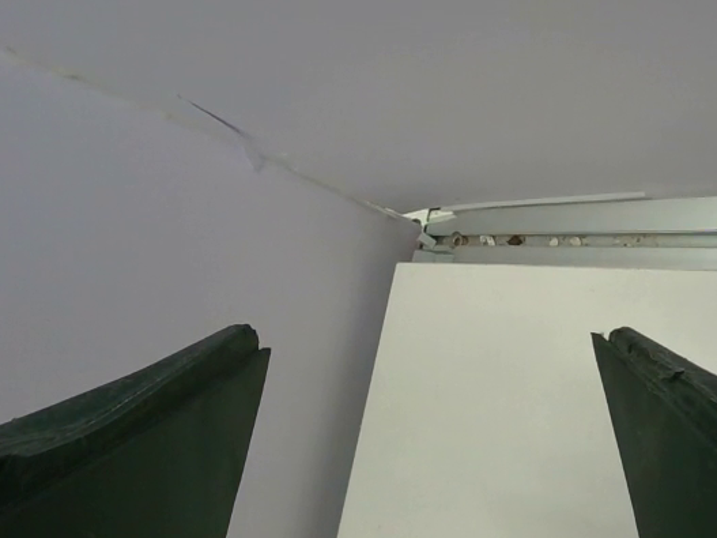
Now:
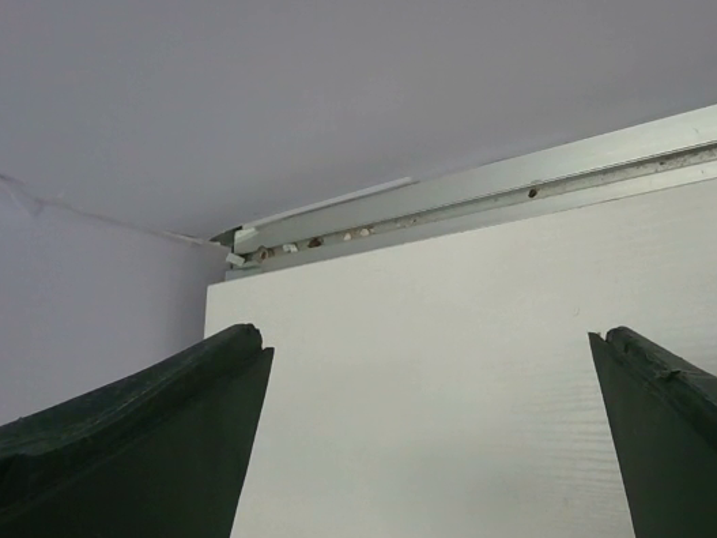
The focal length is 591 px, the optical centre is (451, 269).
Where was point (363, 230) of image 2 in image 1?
[575, 239]
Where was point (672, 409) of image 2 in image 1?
on the gripper
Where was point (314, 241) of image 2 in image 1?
[515, 239]
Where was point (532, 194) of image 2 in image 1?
out of view
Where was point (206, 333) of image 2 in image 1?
[386, 309]
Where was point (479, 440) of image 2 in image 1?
hidden
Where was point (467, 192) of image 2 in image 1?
[711, 222]
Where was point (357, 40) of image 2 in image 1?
[669, 45]
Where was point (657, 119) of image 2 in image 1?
out of view
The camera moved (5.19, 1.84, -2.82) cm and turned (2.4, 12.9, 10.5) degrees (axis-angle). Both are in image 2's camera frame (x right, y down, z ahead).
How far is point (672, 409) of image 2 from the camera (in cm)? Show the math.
Same point in image 1: it moves with the camera, so can't triangulate
Depth by eye: about 9.9 cm
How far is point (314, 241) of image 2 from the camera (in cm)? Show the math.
Same point in image 1: (515, 239)
Lens distortion: small
Without the rotation = (515, 239) rotated by (-2.4, -12.9, -10.5) degrees = (378, 265)
Parallax in x = 378 - 314 = 64 px
Pixels from centre = 378 - 451 = -73 px
Depth = (focal length * move right - pixels from centre * move ahead) / parallax = (591 * 5.19 - (-73) * (-2.82)) / 64 = (3067.29 - 205.86) / 64 = 2861.43 / 64 = 44.7 cm
